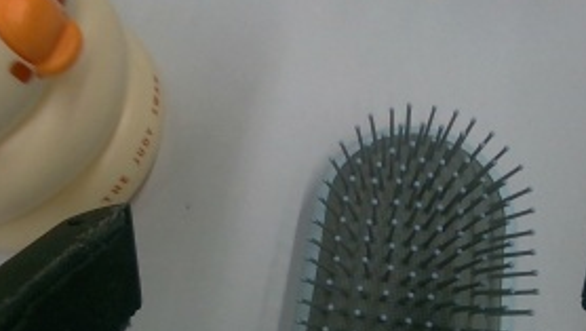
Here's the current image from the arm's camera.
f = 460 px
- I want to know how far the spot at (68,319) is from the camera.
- Its depth is about 0.066 m.
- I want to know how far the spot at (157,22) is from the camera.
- Its depth is about 0.226 m.
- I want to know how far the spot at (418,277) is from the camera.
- Its depth is about 0.139 m.
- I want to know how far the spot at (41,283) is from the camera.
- Its depth is about 0.063 m.
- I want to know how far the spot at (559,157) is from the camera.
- Its depth is about 0.179 m.
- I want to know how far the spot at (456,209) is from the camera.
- Its depth is about 0.145 m.
